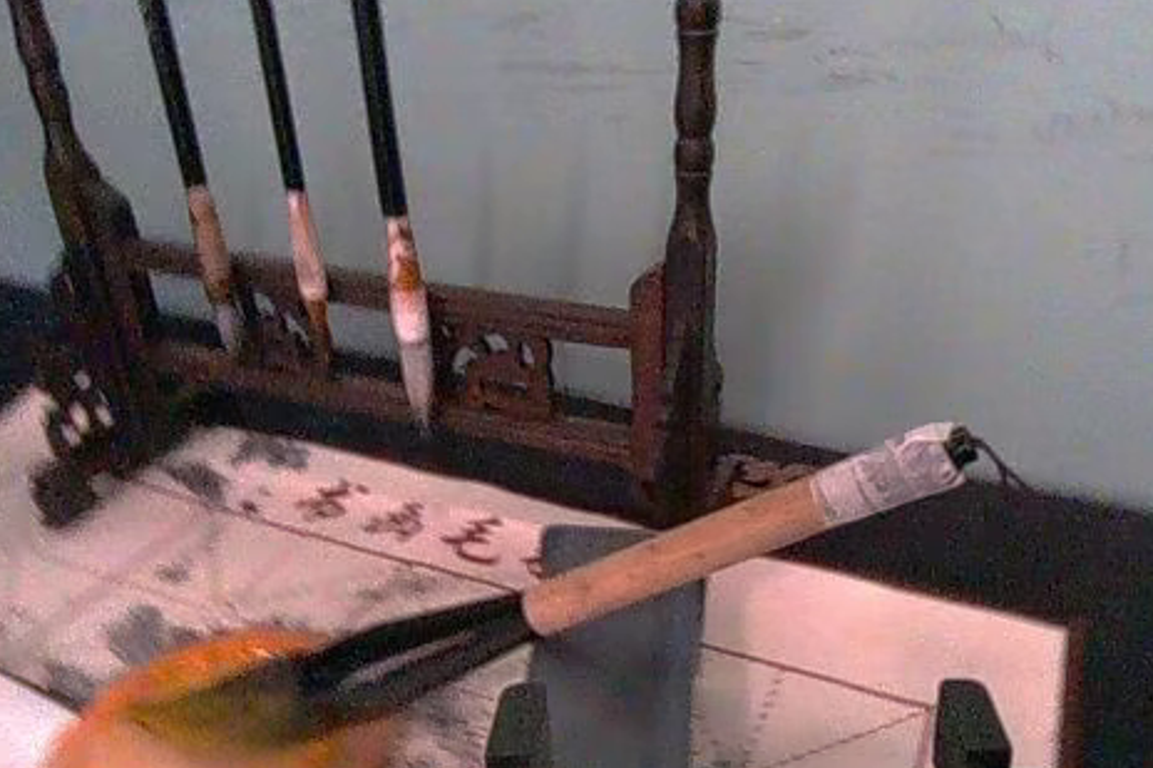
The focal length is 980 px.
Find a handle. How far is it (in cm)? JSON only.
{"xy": [923, 463], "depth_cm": 21.1}
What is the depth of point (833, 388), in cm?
44.8
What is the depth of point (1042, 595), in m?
0.37
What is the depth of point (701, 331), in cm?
31.7
